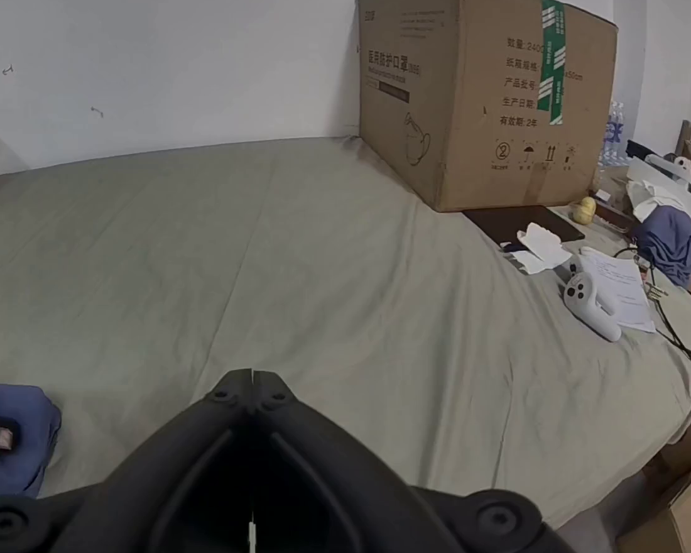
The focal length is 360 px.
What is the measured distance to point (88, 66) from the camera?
80.5 cm

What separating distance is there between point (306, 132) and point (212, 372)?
1.00 metres

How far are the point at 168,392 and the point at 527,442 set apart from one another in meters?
0.41

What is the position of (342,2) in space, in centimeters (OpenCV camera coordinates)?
(4.3, -87.7, 94.5)

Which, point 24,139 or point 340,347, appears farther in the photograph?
point 24,139

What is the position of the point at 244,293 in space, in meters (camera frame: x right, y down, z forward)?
(-0.147, 0.026, 0.511)

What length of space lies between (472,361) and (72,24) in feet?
4.51

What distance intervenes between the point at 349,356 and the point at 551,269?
0.44 meters

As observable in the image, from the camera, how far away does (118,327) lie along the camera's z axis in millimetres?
422

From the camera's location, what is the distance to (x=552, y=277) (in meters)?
0.60

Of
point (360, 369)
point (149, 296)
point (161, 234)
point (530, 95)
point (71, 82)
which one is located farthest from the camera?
point (71, 82)

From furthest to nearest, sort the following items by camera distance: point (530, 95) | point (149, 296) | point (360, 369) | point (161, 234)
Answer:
point (530, 95)
point (161, 234)
point (149, 296)
point (360, 369)

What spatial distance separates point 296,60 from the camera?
102.5 cm

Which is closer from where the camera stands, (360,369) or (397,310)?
(360,369)

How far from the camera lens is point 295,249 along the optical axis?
24.18 inches

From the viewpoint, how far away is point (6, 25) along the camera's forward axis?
1.922ft

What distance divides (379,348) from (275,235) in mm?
308

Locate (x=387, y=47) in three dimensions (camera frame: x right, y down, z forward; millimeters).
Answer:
(151, -615, 857)

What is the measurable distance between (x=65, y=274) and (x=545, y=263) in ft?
2.86

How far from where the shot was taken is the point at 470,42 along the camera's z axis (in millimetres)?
569

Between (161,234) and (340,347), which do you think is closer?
(340,347)

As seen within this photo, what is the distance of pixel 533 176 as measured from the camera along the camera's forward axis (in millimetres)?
794

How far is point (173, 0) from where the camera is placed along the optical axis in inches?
30.79
